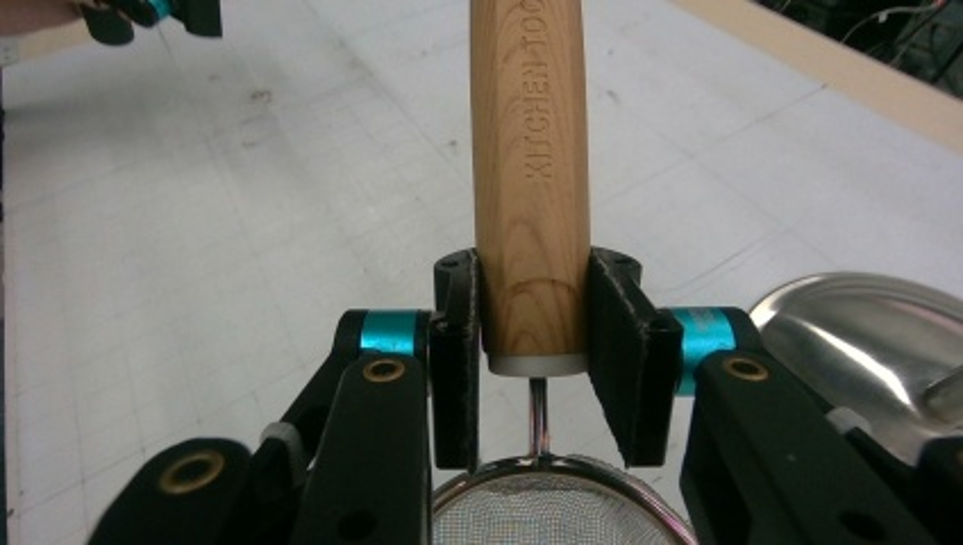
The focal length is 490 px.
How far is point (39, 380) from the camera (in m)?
0.23
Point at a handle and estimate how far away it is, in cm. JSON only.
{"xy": [525, 30], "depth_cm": 9.8}
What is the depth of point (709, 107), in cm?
32.7
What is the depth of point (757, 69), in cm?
35.2
